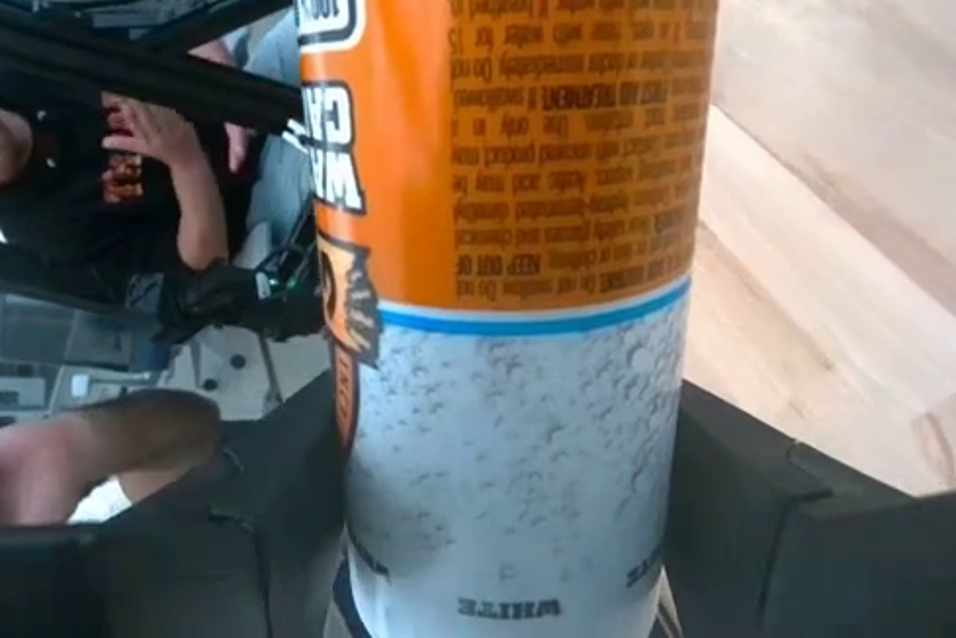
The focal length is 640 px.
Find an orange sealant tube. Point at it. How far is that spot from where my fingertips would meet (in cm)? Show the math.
Where the fingertips would meet: at (482, 397), depth ≈ 10.9 cm
Orange sealant tube: at (507, 49), depth ≈ 5.9 cm
Ahead = object depth - fingertip depth = 5.9 - 10.9 = -5.0 cm
Right of the fingertips ≈ -0.2 cm
Down from the fingertips ≈ -4.1 cm
Distance = sqrt(ahead^2 + right^2 + down^2) = sqrt((-5.0)^2 + (-0.2)^2 + (-4.1)^2) = 6.5 cm
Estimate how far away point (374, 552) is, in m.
0.08
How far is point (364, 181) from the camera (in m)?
0.07
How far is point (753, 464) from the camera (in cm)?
7.0
